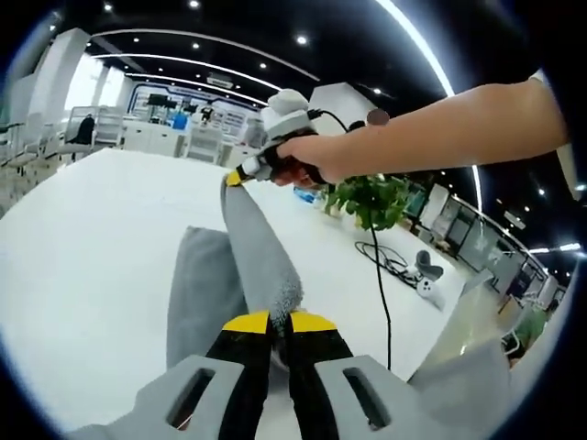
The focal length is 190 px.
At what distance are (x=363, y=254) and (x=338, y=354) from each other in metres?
0.647

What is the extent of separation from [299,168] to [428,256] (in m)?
0.811

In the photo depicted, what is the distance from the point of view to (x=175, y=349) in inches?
6.36

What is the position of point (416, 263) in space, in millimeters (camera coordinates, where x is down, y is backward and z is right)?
(175, -700, 564)

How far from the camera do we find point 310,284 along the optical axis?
38.8 centimetres

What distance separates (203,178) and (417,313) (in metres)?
0.907

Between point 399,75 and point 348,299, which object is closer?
point 348,299

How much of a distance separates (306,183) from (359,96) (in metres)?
3.906

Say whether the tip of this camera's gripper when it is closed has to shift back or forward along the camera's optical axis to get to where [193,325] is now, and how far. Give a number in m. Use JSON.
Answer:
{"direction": "forward", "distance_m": 0.080}

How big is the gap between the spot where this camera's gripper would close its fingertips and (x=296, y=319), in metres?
0.031

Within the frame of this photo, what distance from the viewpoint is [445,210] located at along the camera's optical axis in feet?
15.079

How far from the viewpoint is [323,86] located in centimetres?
343.7

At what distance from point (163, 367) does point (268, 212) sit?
22.79 inches

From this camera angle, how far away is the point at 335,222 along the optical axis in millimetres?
885

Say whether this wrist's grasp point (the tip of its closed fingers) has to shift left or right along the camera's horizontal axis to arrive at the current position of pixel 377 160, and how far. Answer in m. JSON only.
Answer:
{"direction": "right", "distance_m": 0.107}

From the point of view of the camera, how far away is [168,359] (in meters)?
0.145

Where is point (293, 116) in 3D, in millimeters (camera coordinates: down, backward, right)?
(-156, -255, 9)

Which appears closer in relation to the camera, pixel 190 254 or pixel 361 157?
pixel 361 157

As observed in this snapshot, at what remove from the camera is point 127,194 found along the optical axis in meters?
0.395

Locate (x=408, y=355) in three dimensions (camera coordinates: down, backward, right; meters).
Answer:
(0.259, -0.260, 0.238)

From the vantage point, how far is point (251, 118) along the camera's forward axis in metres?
5.459

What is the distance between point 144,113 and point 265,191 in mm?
5957

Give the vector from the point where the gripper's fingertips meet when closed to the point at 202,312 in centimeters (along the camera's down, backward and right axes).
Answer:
(7.2, -10.6, -11.5)

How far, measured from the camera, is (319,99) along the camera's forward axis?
3552 millimetres

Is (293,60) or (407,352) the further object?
(293,60)

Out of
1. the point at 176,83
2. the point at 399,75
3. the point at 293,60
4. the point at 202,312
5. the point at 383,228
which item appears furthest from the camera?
the point at 176,83

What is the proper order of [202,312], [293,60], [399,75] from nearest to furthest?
[202,312]
[399,75]
[293,60]
